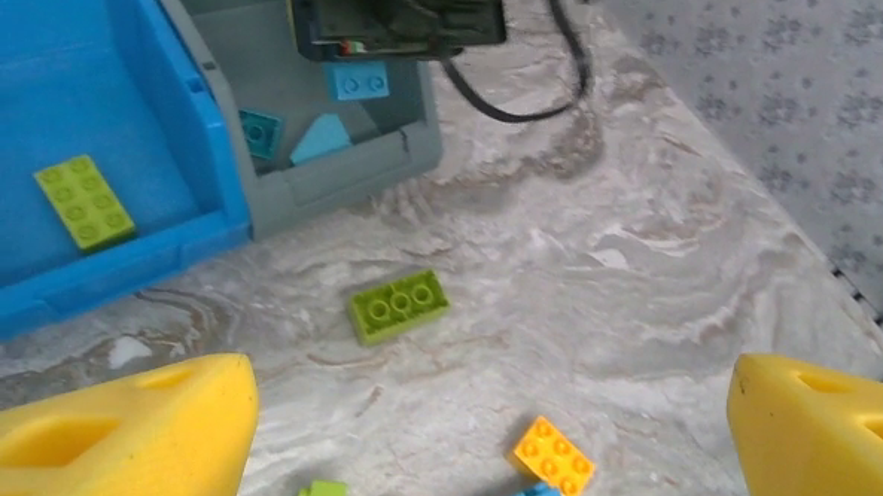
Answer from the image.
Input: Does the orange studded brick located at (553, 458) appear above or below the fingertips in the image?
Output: below
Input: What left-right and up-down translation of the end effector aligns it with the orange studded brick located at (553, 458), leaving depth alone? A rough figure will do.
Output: right 41 millimeters; down 257 millimeters
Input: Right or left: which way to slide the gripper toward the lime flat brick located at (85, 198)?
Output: left
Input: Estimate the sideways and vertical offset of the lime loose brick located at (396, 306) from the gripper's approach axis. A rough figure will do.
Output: left 65 millimeters; down 192 millimeters
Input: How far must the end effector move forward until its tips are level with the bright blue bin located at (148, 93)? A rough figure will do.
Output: 333 millimeters
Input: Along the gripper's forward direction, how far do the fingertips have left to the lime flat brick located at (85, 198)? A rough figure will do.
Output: 251 millimeters
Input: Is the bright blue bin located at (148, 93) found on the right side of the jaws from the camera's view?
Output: no
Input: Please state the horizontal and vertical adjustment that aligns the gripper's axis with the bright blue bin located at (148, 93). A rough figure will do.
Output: left 250 millimeters; down 61 millimeters
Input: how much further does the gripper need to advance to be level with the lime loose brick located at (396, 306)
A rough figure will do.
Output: 258 millimeters
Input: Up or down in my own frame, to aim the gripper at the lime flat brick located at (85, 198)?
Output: down
